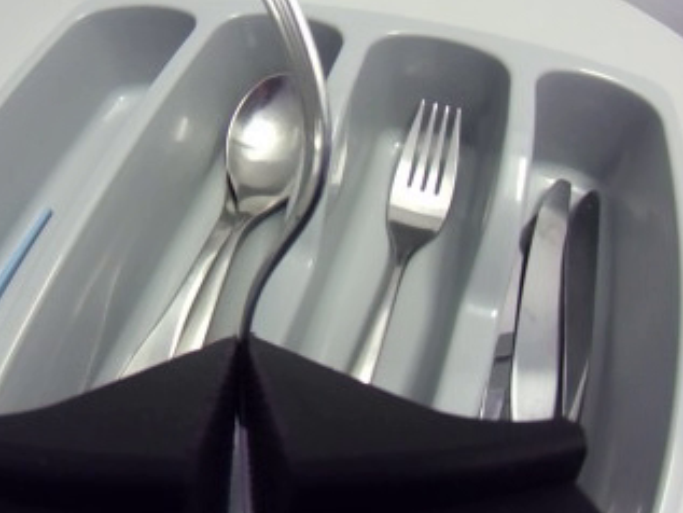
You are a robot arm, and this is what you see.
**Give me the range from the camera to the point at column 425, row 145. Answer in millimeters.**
200mm or so.

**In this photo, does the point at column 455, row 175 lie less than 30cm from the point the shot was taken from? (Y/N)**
Y.

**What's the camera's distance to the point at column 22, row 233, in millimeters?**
About 197mm from the camera.

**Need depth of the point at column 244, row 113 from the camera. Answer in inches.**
Depth: 7.9in.

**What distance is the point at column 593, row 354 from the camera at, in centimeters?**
Looks like 16.4cm.

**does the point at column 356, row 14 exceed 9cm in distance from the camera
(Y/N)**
Y.

